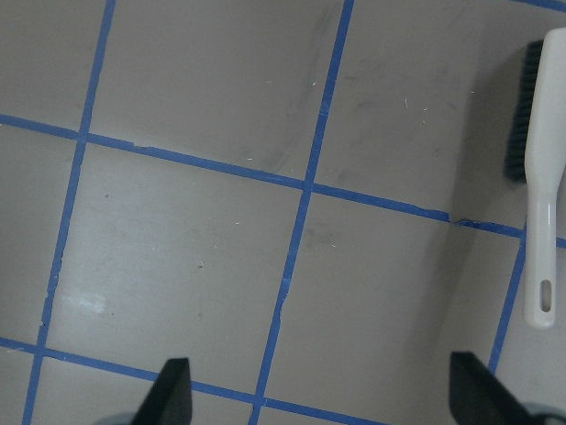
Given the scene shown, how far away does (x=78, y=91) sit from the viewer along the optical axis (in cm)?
44.8

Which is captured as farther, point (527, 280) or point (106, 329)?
point (106, 329)

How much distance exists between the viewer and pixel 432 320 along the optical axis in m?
0.456

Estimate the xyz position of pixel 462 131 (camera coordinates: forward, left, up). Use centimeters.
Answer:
(44.4, -18.8, 8.4)

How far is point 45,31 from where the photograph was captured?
445 millimetres

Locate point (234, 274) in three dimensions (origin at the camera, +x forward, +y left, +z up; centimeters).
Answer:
(45.6, 5.2, -6.6)

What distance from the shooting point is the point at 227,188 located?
0.452 m

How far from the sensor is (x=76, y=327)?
0.463 metres

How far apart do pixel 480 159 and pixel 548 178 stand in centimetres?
7.1

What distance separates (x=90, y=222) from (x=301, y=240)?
0.742 feet

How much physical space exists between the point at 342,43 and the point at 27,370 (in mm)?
489

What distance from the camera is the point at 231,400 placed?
465 millimetres

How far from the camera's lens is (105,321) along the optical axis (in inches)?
18.18

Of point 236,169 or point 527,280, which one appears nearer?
point 527,280

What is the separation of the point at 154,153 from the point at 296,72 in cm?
17.2

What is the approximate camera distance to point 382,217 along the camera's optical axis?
450 mm

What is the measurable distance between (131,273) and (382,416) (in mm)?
314

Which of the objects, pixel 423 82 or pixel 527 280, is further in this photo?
pixel 423 82

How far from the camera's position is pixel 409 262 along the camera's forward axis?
45.3 centimetres

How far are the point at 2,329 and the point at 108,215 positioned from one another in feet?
0.570

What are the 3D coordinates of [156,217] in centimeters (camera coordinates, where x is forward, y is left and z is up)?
(45.4, 13.5, -0.5)
